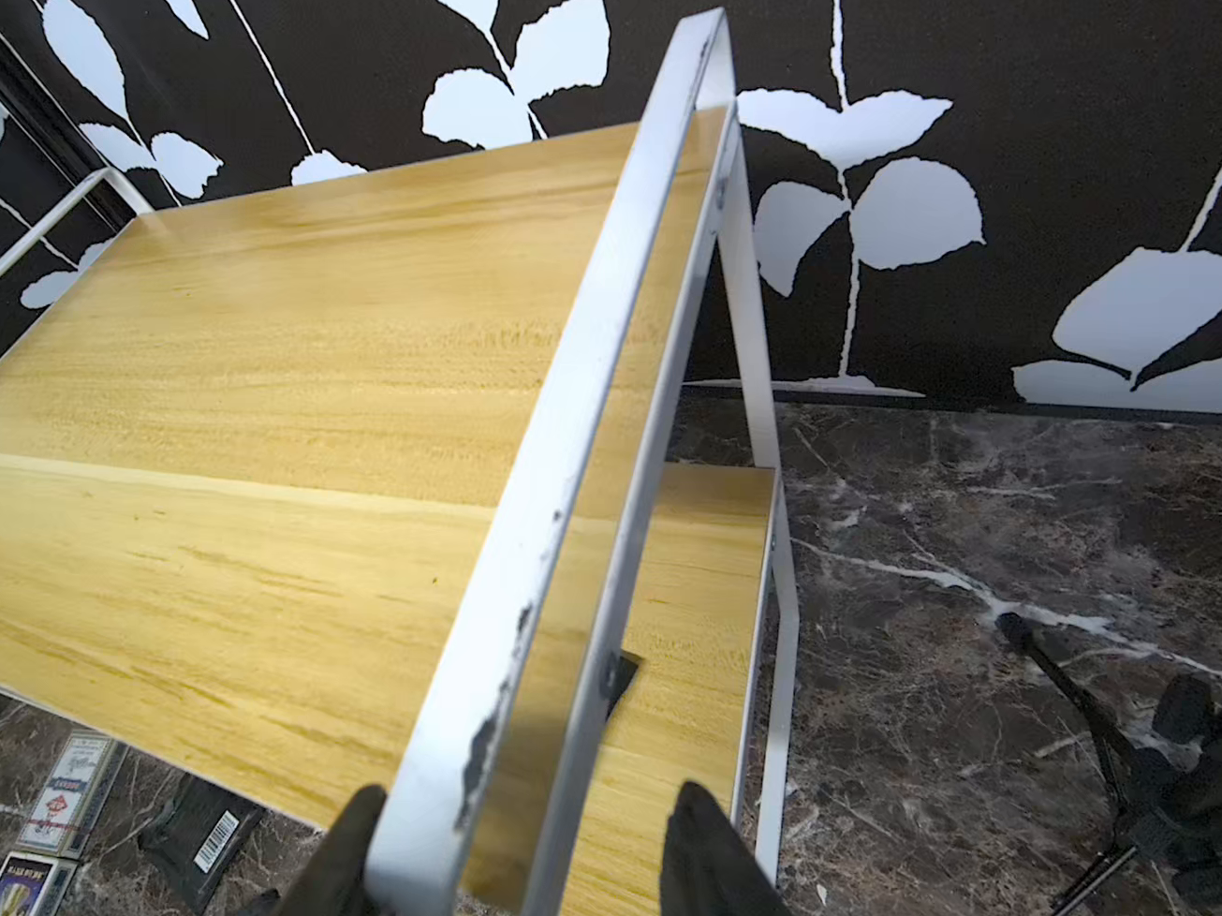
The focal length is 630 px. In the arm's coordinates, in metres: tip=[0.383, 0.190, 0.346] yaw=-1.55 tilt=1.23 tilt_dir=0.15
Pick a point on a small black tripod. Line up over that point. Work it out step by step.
Small black tripod: pixel (1188, 815)
Spot straight below the gripper: (525, 806)
Gap right in the image ≈ 0.191 m
Gap up in the image ≈ 0.042 m
Image right, in the arm's axes = (cos(yaw), sin(yaw)) = (cos(-1.55), sin(-1.55)) = (0.021, -1.000)
Image up, in the arm's axes = (-sin(yaw), cos(yaw)) = (1.000, 0.021)
Move = gap right · image right + gap up · image up = 0.191 · (0.021, -1.000) + 0.042 · (1.000, 0.021) = (0.046, -0.190) m
Goal = tip + move = (0.383, 0.190) + (0.046, -0.190) = (0.429, 0.000) m
Distance to move = √(0.046² + (-0.190)²) = 0.195 m
Lined up before the move (within 0.02 m)? 0.195 ≥ 0.02, so no
